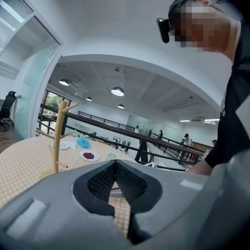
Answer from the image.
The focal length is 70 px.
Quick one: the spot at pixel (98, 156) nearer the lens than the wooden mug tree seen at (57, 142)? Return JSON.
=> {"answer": false}
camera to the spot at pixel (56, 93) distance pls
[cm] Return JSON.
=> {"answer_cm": 342.0}
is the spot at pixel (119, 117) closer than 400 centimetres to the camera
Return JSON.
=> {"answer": false}
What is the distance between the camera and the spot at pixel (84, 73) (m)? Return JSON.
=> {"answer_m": 3.429}
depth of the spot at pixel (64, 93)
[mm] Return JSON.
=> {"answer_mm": 3918}
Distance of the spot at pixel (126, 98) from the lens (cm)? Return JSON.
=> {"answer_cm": 621.6}
